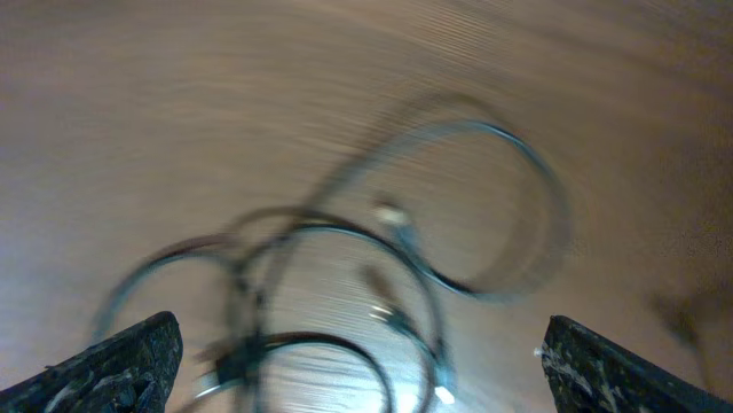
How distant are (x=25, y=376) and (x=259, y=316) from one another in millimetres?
153

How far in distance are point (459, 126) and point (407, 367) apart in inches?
7.80

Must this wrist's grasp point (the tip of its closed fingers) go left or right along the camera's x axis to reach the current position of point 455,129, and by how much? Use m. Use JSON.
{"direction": "right", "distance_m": 0.074}

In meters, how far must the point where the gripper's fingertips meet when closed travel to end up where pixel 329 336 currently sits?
0.203

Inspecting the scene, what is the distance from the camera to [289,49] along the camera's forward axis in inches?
10.60

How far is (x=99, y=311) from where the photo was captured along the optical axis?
0.252 meters

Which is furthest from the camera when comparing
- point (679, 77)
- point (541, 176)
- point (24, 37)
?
point (679, 77)

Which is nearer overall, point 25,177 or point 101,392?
point 101,392

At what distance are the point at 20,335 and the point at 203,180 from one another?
0.506 ft

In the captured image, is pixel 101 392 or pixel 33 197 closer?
pixel 101 392

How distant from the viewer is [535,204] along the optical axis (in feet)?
1.035

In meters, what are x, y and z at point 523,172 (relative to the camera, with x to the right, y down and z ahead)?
(0.135, -0.027, 0.312)

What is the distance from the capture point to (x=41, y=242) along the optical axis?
24.3 centimetres

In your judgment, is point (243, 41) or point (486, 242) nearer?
point (243, 41)

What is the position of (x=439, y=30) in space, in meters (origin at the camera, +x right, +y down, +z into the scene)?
(0.060, -0.137, 0.291)

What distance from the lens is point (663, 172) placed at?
0.341 metres

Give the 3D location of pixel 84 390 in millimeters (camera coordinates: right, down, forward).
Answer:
(-48, 32, 64)

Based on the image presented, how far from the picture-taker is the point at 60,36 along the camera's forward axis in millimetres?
240

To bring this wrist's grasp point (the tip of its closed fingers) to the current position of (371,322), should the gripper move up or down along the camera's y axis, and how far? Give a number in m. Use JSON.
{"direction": "down", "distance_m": 0.058}

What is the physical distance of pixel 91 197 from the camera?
9.76 inches

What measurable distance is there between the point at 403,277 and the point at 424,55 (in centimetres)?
17.4

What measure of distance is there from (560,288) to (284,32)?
308 mm

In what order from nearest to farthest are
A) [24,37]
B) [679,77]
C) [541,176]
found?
[24,37], [541,176], [679,77]

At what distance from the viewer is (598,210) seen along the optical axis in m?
0.329

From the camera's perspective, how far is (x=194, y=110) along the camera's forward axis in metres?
0.258

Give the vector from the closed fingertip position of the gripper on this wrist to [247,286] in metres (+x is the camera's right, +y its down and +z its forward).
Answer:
(-0.084, 0.024, 0.176)

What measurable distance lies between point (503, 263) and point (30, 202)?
34.7cm
